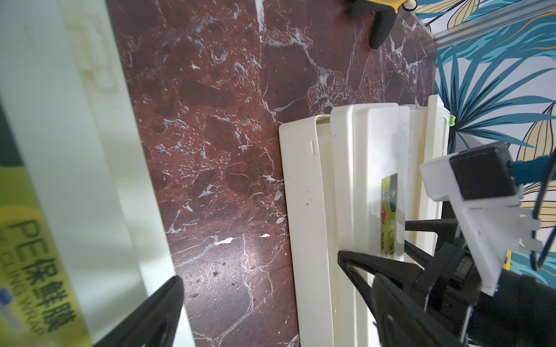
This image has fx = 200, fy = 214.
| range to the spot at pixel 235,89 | 21 cm |
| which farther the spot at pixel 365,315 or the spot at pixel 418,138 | the spot at pixel 418,138 |
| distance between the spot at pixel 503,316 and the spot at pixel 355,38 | 37 cm |
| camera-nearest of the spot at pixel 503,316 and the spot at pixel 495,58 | the spot at pixel 503,316 |
